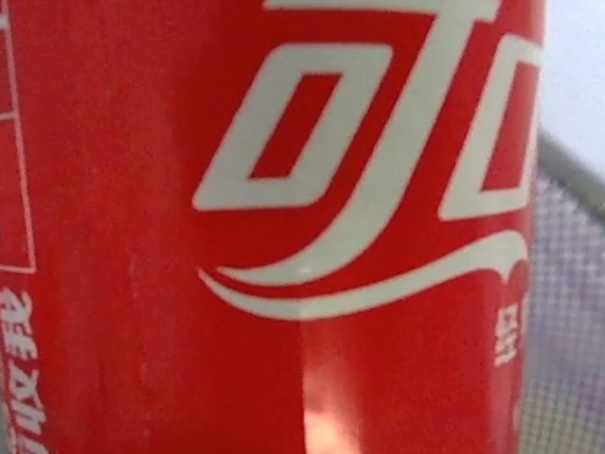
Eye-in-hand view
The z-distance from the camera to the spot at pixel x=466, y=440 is 60 millimetres.
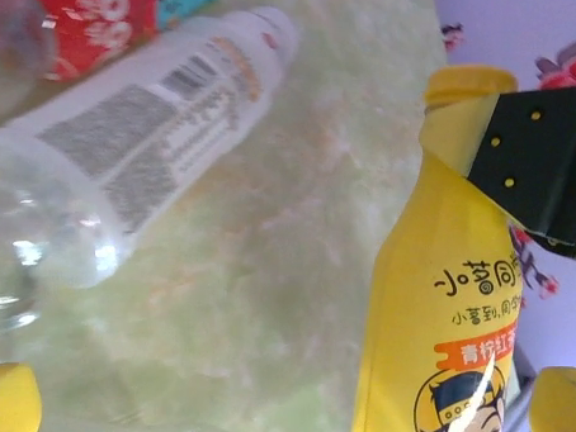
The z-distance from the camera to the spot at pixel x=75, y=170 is 165 millimetres.
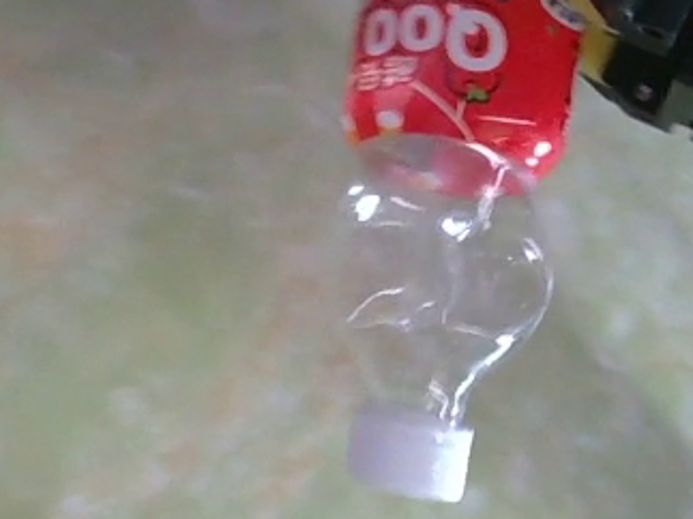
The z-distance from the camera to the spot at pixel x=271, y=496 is 330 millimetres.
